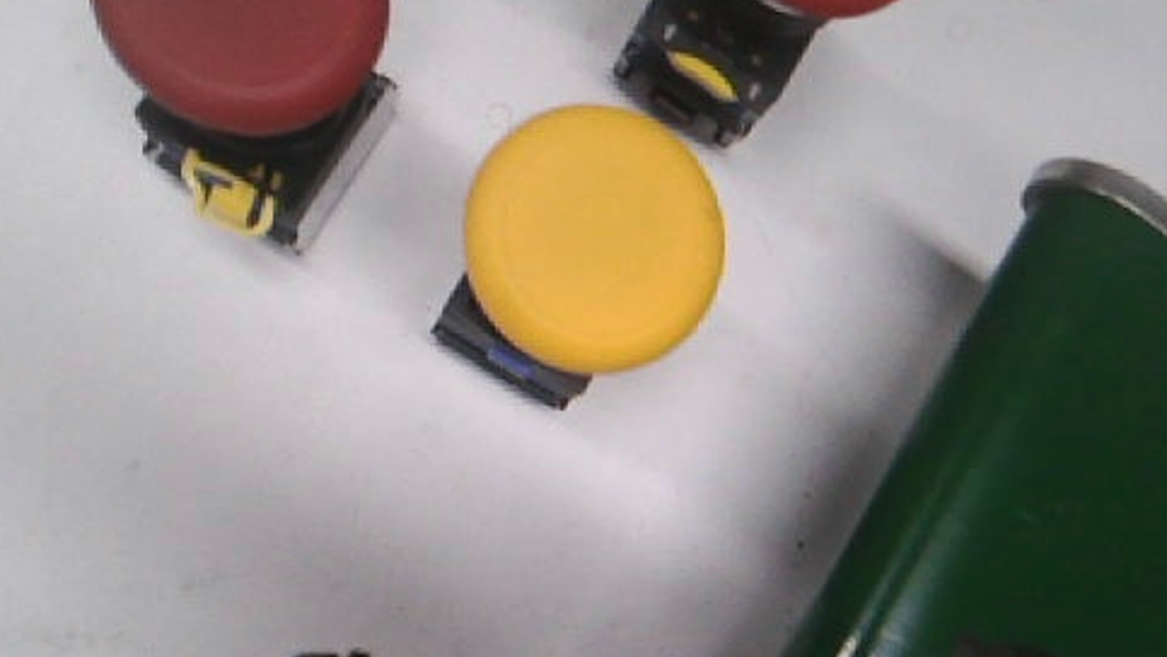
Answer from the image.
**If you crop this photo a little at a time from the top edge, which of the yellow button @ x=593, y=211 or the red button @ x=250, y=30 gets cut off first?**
the red button

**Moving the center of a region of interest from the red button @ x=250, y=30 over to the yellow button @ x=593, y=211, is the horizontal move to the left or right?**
right

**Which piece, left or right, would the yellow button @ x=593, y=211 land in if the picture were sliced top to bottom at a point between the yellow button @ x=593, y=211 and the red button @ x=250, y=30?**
right

